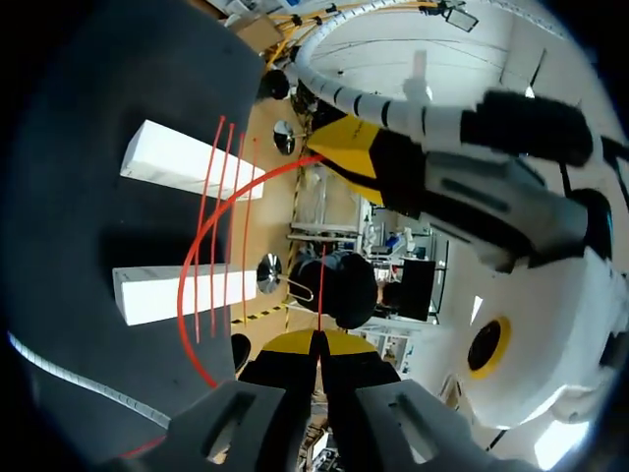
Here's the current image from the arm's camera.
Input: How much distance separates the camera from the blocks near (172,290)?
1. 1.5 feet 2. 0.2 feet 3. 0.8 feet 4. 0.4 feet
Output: 3.
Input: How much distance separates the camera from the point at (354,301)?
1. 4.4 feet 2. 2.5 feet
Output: 1.
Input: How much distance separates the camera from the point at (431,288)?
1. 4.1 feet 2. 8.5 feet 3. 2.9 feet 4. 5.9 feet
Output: 4.
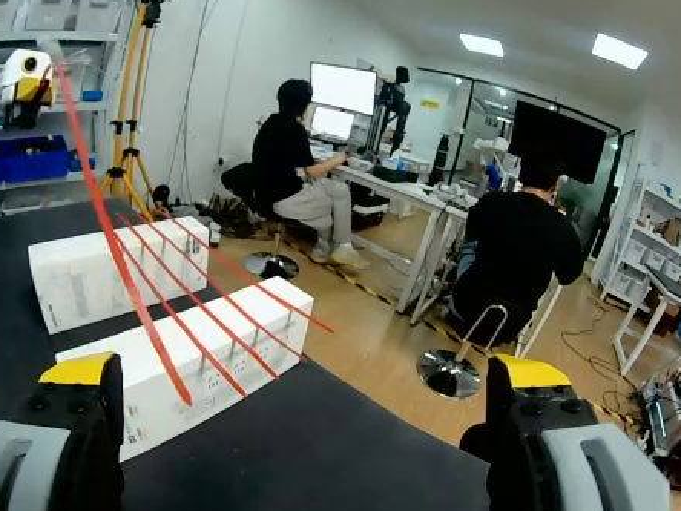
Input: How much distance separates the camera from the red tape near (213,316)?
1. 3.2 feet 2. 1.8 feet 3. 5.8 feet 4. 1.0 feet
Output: 4.
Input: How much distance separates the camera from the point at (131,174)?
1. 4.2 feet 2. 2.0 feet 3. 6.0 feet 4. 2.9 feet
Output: 3.
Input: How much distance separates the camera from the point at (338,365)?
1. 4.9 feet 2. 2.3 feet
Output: 1.
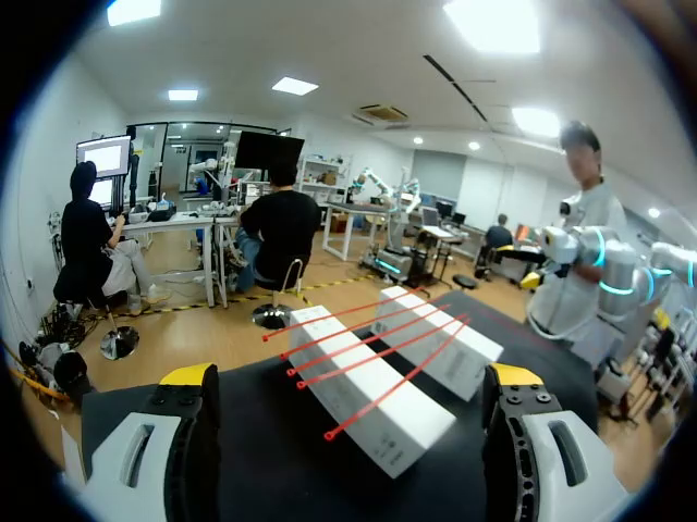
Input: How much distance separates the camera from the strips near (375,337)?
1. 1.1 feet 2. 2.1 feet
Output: 1.
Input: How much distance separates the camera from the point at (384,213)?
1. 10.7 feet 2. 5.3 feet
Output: 1.
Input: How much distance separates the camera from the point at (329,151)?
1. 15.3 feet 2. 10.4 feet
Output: 1.
